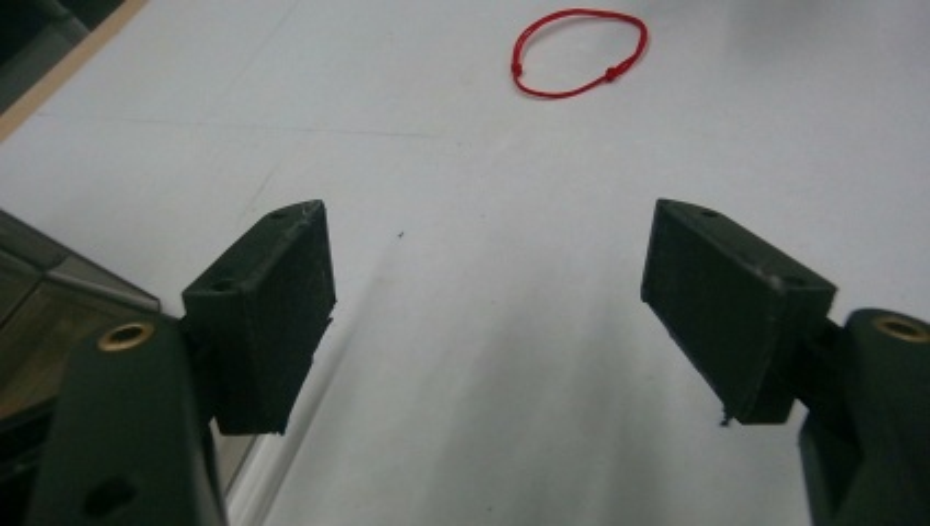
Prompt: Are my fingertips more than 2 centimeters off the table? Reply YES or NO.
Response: YES

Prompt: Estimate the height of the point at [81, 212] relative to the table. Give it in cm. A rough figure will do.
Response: approximately 0 centimeters

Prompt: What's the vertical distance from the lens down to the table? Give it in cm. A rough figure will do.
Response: approximately 12 centimeters

